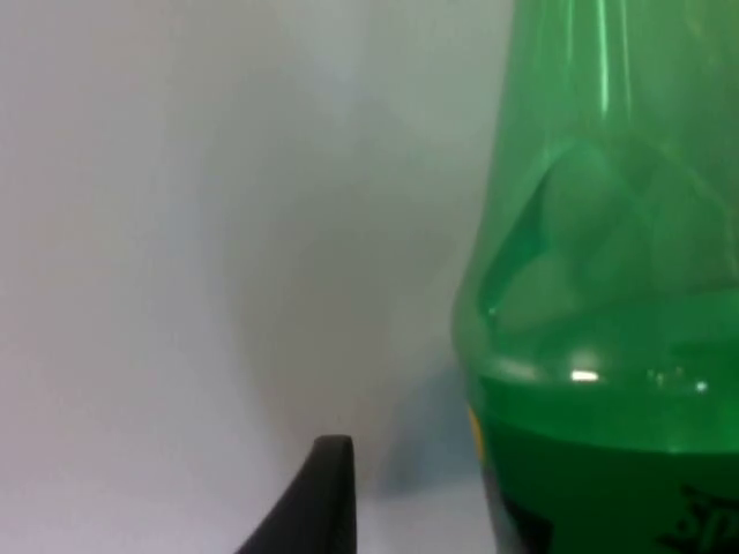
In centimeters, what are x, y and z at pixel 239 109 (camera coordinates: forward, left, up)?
(11.8, 2.2, 3.0)

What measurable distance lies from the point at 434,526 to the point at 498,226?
2.27 inches

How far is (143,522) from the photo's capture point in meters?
0.128

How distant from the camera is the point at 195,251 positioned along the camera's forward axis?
121mm

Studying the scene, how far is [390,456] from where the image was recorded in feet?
0.429

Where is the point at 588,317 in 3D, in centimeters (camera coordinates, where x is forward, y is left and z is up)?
(13.3, -4.0, -0.5)

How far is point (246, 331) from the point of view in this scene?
12.4cm

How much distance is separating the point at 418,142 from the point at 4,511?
0.097 m

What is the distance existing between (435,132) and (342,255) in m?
0.027

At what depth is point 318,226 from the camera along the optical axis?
0.123 meters

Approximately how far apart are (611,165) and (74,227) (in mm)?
94

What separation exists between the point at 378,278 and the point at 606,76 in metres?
0.054

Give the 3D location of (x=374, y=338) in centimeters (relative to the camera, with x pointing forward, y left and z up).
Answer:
(12.7, 0.0, -0.9)

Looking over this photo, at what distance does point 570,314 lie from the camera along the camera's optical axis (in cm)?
13.3

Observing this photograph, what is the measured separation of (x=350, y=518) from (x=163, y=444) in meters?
0.041

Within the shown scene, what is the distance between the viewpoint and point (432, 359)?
12.9cm

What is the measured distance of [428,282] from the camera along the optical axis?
12.6 cm

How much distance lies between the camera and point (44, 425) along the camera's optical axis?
123 mm
